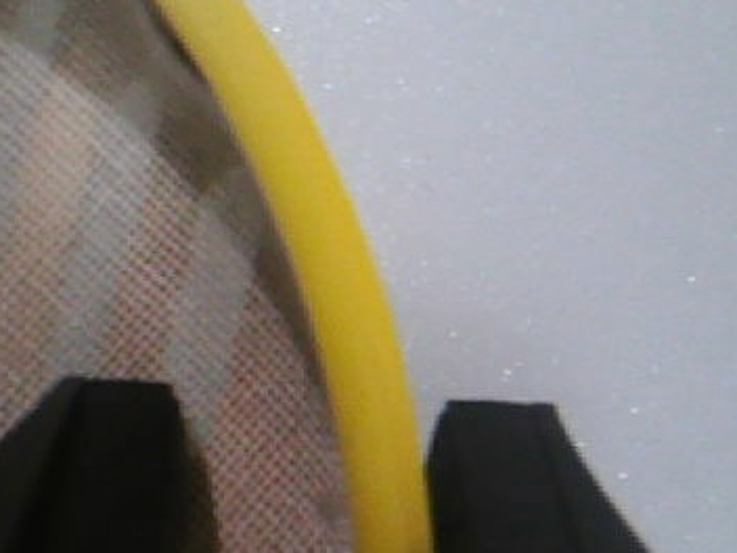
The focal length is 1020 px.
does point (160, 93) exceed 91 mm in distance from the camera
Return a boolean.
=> True
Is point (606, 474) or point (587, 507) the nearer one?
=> Point (587, 507).
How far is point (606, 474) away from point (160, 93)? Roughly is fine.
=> 87 mm.
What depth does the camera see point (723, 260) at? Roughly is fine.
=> 163 mm.
